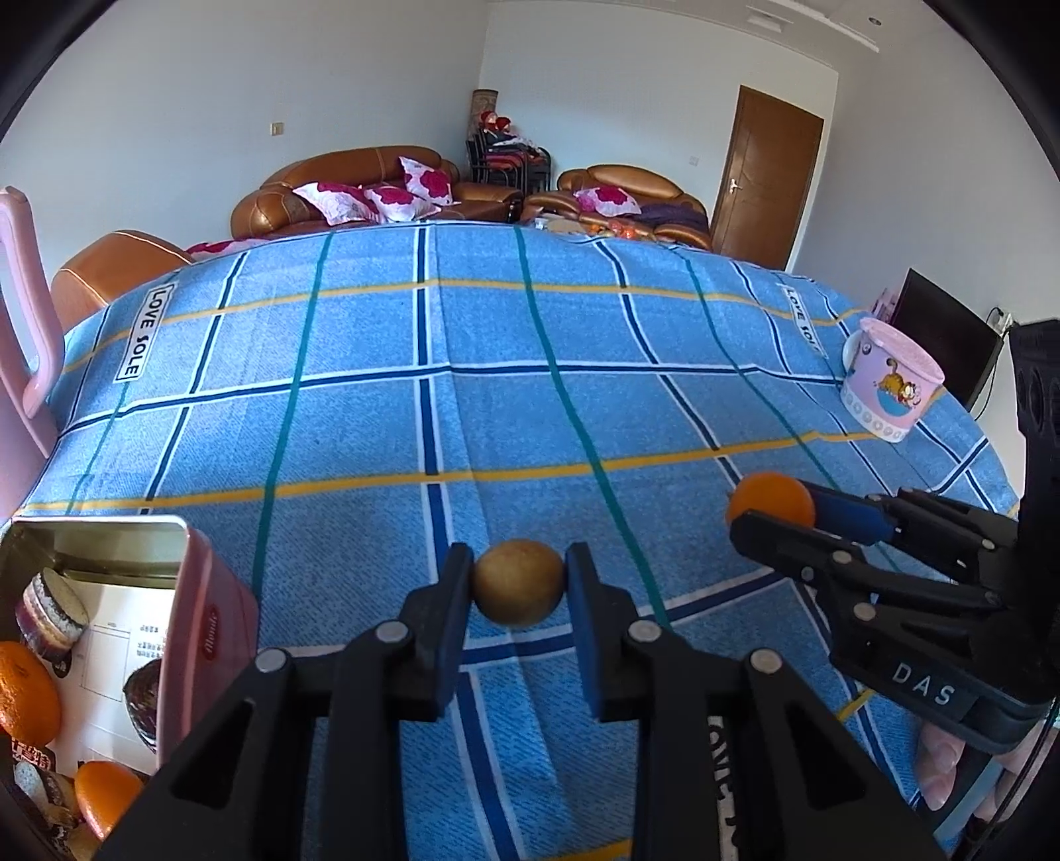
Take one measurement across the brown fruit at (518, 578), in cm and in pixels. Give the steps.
Physical size: about 2.5 cm
Edge pixels: (518, 538), (518, 628)
Size in pixels = 628 - 538 = 90 px
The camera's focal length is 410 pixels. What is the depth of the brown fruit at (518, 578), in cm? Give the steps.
Depth = focal length * physical size / size in pixels = 410 * 2.5 / 90 = 11.4 cm
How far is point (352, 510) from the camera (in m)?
0.160
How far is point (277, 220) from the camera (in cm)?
157.0
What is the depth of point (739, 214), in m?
3.037
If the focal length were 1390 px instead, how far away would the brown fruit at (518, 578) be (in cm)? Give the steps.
Depth = focal length * physical size / size in pixels = 1390 * 2.5 / 90 = 38.6 cm
